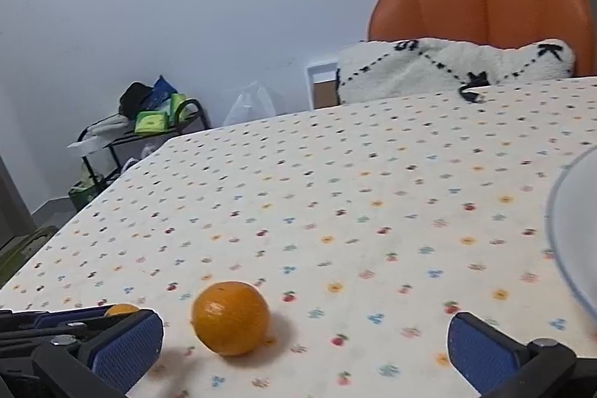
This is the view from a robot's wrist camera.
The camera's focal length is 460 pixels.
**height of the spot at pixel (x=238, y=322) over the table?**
2.4 centimeters

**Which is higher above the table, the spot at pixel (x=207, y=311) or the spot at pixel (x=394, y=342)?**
the spot at pixel (x=207, y=311)

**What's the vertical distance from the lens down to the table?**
16.0 centimeters

